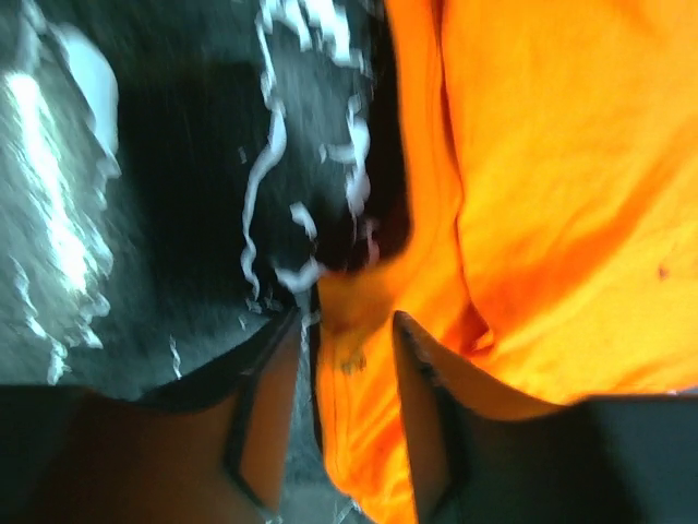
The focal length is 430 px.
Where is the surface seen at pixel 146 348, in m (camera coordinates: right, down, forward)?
(-0.066, 0.027, 0.136)

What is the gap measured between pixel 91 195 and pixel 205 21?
0.172 ft

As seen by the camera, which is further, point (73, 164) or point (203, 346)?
point (203, 346)

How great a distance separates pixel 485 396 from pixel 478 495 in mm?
21

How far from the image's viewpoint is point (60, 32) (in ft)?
0.299

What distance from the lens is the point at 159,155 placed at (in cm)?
11.1

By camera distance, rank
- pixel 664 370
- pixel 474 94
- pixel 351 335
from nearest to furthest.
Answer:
pixel 474 94, pixel 351 335, pixel 664 370

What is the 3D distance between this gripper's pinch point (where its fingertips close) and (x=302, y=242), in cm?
3.2

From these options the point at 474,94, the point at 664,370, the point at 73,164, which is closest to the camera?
the point at 73,164

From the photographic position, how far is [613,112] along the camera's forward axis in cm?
15.0

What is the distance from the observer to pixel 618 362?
0.883 ft

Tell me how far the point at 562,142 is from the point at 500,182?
0.027 m

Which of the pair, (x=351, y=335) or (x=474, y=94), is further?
(x=351, y=335)

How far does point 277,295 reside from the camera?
14.6 cm

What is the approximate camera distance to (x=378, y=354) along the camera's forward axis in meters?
0.168

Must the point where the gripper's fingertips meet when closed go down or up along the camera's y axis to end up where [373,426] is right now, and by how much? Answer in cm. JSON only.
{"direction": "down", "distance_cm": 5.1}

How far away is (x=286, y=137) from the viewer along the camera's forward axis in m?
0.121

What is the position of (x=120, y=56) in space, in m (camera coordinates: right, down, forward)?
(-0.053, -0.048, 0.097)

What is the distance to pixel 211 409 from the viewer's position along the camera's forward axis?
0.064 metres

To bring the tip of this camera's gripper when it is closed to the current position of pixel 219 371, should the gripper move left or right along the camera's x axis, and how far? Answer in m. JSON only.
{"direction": "left", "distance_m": 0.026}

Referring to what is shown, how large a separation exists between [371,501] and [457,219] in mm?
146

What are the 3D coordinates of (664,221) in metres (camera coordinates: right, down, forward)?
(0.151, -0.022, 0.202)

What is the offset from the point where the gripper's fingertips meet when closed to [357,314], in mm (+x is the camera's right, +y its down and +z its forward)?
(4, -2, 6)

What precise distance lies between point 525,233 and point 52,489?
0.161 metres

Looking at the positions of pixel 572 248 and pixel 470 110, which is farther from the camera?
pixel 572 248

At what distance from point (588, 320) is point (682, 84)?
0.402 ft

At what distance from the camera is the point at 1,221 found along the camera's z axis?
104 mm
